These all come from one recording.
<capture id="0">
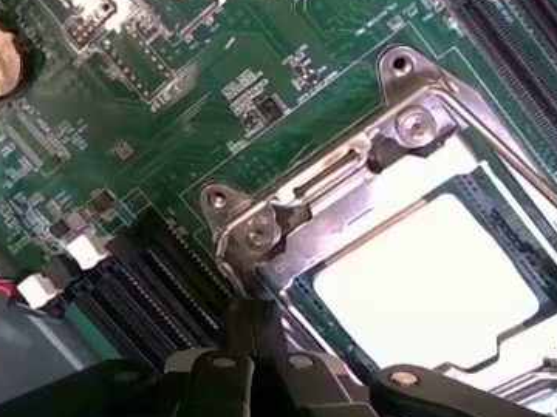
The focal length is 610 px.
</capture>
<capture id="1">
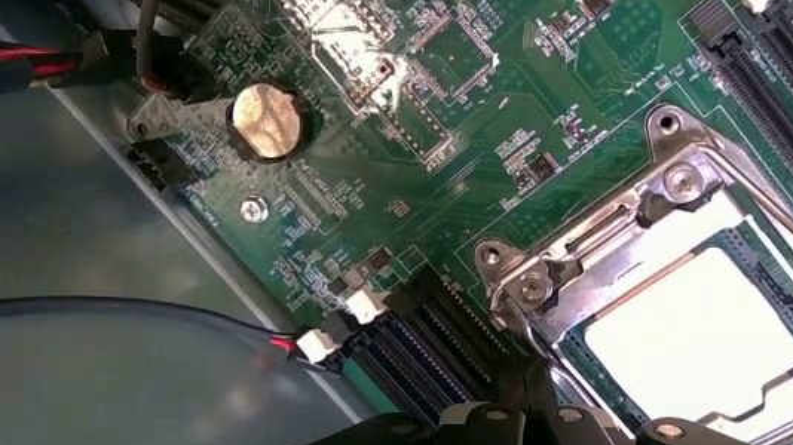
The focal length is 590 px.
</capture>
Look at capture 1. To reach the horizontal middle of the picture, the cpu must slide left.
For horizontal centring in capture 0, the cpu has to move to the left.
